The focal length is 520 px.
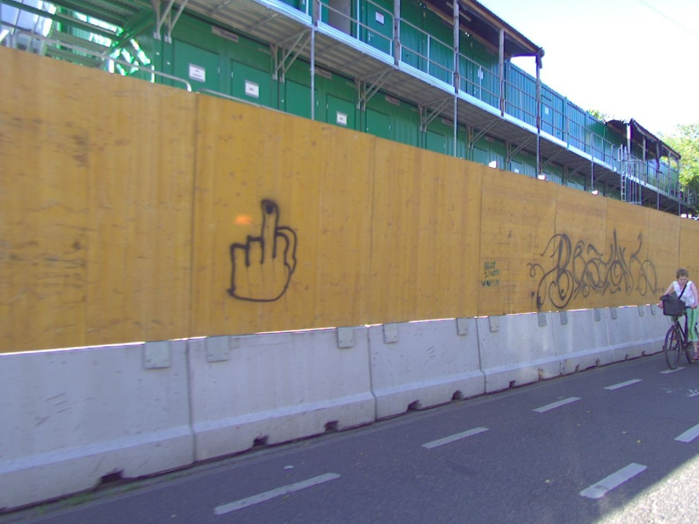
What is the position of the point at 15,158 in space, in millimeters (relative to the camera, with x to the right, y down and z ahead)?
(-2305, -687, 3699)

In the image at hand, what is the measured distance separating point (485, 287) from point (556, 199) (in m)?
2.27

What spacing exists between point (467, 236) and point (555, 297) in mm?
2460

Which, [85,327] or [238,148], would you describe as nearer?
[85,327]

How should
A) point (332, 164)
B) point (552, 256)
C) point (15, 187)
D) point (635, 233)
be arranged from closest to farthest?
point (15, 187)
point (332, 164)
point (552, 256)
point (635, 233)

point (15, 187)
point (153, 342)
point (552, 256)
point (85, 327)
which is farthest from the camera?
point (552, 256)

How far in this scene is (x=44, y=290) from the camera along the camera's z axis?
151 inches

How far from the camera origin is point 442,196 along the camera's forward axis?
6.51 metres

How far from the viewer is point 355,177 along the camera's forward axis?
5.56 m

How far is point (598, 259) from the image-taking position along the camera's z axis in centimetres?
928

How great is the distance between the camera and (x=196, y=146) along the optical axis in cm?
445

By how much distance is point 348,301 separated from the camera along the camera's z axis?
5551 mm

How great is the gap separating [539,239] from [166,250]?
568 centimetres

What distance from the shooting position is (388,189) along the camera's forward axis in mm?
5869

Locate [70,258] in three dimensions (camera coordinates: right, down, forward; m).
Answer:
(-2.05, -0.02, 3.93)

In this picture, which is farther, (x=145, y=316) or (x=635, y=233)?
(x=635, y=233)

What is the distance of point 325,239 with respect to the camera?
5.35 metres

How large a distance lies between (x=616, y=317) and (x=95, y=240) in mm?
9150

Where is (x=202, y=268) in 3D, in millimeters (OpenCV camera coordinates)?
(-1277, 58, 4582)

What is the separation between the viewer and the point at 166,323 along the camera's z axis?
438 cm

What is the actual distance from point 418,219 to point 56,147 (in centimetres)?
381

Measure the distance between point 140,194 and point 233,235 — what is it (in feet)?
2.79

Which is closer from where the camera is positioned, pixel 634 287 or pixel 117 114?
pixel 117 114
